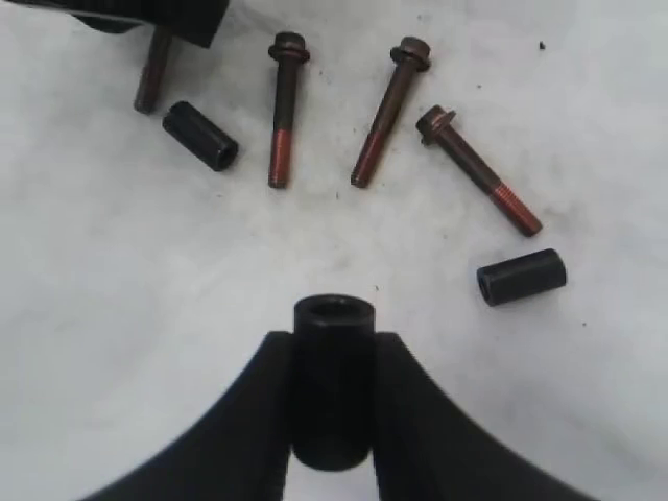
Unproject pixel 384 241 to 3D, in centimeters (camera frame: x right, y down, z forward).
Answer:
(2.4, 0.7, 24.5)

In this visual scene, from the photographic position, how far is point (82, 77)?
26.2 cm

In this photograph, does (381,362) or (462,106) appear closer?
(381,362)

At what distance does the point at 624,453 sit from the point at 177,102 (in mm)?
257

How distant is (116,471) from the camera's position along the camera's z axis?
9.29 inches

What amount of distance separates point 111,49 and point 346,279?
0.550 feet

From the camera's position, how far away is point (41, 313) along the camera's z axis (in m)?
0.250

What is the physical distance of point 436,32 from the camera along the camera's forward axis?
25.4 centimetres

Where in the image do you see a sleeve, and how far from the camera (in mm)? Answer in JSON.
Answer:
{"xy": [334, 390], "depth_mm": 103}

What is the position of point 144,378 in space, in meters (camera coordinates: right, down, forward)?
(-0.089, 0.071, 0.242)

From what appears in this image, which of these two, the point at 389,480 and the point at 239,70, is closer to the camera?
the point at 389,480

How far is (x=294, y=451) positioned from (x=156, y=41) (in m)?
0.214

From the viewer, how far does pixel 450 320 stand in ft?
0.781

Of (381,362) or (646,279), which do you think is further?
(646,279)

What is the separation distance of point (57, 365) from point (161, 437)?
0.061 meters

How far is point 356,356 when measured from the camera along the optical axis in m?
0.103

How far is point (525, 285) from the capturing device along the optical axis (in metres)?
0.225

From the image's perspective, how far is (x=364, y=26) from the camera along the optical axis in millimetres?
257
